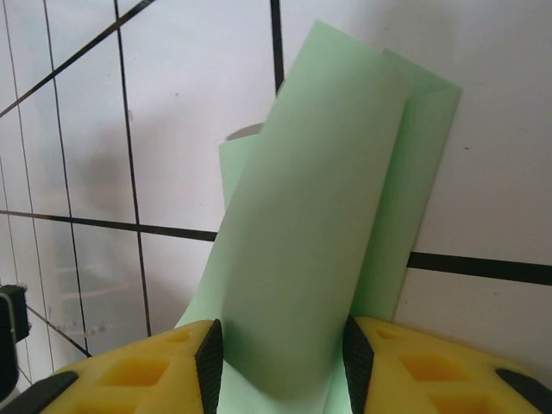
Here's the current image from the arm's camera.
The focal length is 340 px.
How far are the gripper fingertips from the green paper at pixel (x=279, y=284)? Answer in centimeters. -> 1.5 cm.
